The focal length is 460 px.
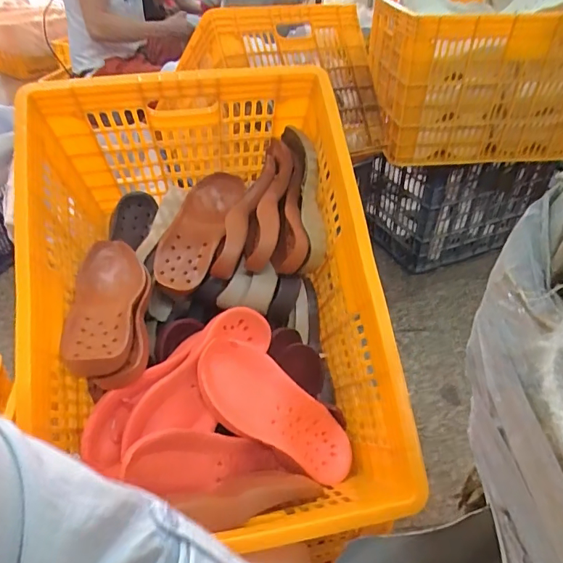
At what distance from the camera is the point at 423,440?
1.21 m

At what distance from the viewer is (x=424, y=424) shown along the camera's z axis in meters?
1.24

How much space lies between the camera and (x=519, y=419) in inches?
8.00

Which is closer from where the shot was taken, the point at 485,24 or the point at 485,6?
the point at 485,24

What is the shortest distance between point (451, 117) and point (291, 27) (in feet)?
1.62

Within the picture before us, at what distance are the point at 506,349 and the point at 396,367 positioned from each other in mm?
411

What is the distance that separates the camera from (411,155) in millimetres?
1314

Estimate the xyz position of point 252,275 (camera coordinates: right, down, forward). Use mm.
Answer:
(-51, -11, 797)

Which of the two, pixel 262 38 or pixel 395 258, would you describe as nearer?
pixel 262 38

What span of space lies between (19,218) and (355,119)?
0.91 m

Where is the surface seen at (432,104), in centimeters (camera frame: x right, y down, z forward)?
(39.5, -46.4, 121.5)

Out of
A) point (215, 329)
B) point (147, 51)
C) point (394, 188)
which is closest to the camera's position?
point (215, 329)

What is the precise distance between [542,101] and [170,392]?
1.20 metres

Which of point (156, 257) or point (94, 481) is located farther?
point (156, 257)

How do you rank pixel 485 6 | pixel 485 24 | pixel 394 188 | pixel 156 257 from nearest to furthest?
pixel 156 257, pixel 485 24, pixel 485 6, pixel 394 188

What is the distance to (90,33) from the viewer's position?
5.659 feet

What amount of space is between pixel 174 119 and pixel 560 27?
0.96 m

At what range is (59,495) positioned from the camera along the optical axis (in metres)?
0.22

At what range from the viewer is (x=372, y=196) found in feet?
5.76

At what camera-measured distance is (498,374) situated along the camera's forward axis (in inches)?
8.57

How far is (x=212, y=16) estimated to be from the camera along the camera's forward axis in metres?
1.06

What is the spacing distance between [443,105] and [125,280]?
3.125 ft

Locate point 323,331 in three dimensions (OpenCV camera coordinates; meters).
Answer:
(0.080, 0.095, 0.884)
